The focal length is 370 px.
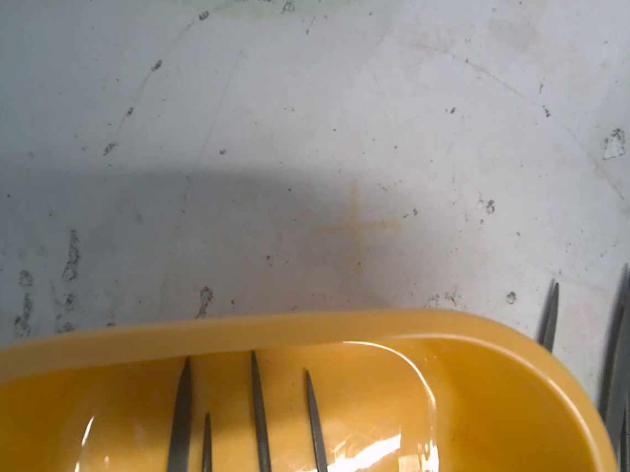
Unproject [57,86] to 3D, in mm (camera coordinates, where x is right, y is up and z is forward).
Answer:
(-84, 45, 134)

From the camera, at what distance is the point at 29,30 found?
0.438 ft

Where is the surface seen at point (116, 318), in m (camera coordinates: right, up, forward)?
(-0.068, -0.028, 0.132)

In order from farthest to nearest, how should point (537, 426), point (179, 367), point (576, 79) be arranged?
point (576, 79)
point (179, 367)
point (537, 426)

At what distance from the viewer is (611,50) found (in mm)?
153

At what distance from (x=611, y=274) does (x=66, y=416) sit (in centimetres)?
21.4

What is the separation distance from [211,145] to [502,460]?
0.458 feet

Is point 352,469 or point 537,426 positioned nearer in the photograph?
point 537,426

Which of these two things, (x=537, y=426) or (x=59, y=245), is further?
(x=59, y=245)

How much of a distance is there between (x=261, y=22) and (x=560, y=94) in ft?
0.39

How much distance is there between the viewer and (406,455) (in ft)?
0.45

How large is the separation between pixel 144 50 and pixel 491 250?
0.14 metres

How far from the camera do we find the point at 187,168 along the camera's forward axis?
13.6cm

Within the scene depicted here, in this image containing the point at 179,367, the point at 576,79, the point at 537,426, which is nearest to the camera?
the point at 537,426

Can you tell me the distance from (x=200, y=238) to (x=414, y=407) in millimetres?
100

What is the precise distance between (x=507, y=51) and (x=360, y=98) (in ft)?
0.20

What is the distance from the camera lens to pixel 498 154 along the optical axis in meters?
0.15

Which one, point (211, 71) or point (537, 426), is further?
point (211, 71)

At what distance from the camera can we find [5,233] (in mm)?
130

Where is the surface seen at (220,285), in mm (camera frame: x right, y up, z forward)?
(-34, -18, 135)

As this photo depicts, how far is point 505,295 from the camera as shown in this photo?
0.477ft

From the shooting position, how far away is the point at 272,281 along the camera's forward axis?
0.14m

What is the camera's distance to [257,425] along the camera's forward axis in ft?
0.43
